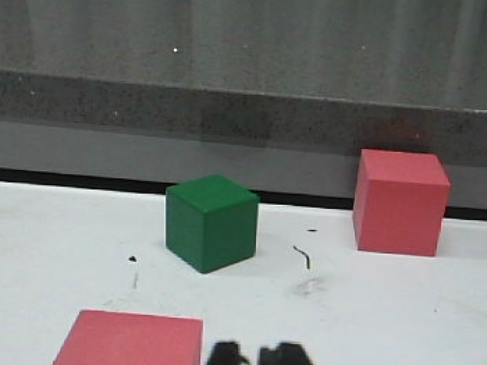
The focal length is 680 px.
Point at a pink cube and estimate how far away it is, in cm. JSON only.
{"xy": [401, 194], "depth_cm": 49.5}
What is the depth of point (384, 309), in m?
0.452
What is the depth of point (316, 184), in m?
0.580
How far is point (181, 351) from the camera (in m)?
0.300
